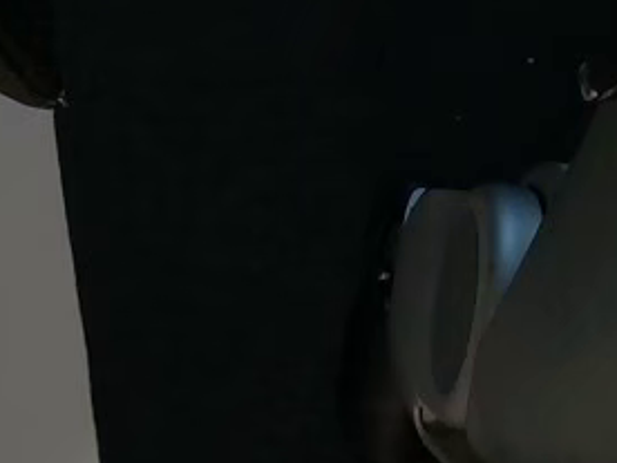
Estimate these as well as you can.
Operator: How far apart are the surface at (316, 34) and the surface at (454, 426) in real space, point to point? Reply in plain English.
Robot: The surface at (454, 426) lies at a distance from the surface at (316, 34) of about 40.2 centimetres.
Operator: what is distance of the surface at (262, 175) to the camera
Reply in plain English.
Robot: Relative to the camera, the surface at (262, 175) sits at a depth of 62.0 centimetres.
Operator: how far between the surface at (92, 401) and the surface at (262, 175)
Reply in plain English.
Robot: The distance of the surface at (92, 401) from the surface at (262, 175) is about 19.1 centimetres.
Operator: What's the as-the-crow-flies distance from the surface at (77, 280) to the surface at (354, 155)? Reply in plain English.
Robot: The distance separating the surface at (77, 280) and the surface at (354, 155) is roughly 20.9 centimetres.
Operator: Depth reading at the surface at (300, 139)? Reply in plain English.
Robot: The surface at (300, 139) appears at a camera distance of 62.4 centimetres.
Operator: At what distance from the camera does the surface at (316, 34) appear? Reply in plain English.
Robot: From the viewpoint of this photo, the surface at (316, 34) is 64.3 centimetres away.
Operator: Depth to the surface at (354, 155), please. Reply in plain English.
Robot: The distance from the camera to the surface at (354, 155) comes out to 61.8 centimetres.
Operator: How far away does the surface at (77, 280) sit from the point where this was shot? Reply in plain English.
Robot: The image puts the surface at (77, 280) at a depth of 60.1 centimetres.
